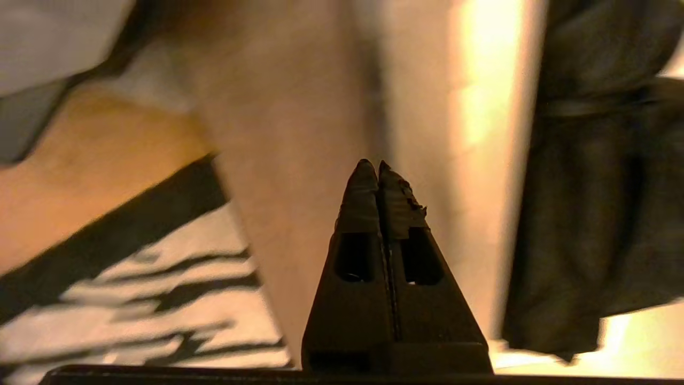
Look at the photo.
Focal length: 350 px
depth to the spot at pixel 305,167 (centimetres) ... 54.1
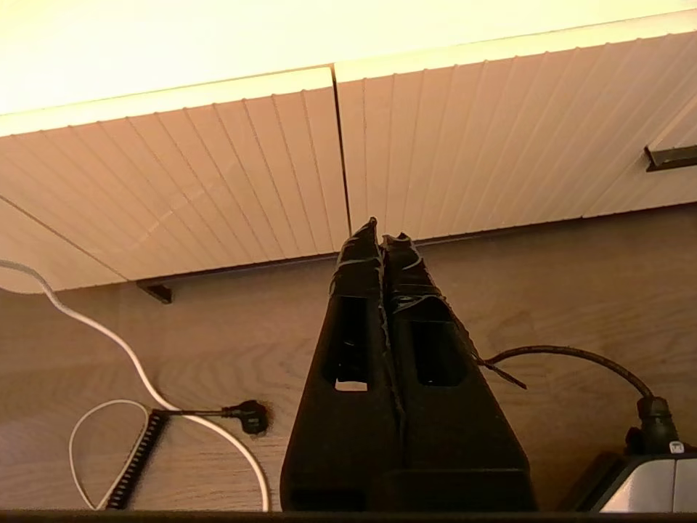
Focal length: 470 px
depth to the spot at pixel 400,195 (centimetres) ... 50.1
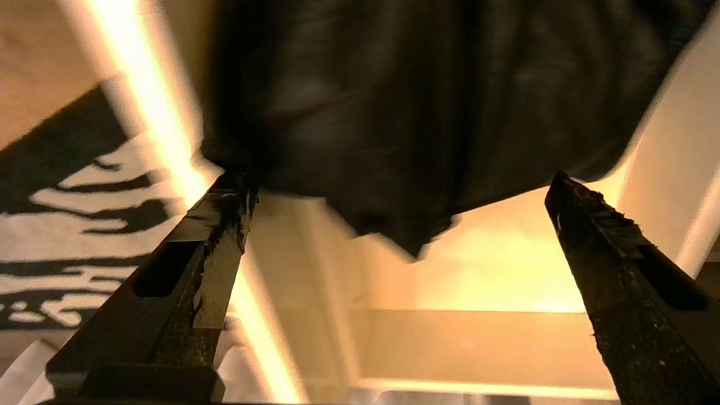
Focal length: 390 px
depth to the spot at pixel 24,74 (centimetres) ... 55.1
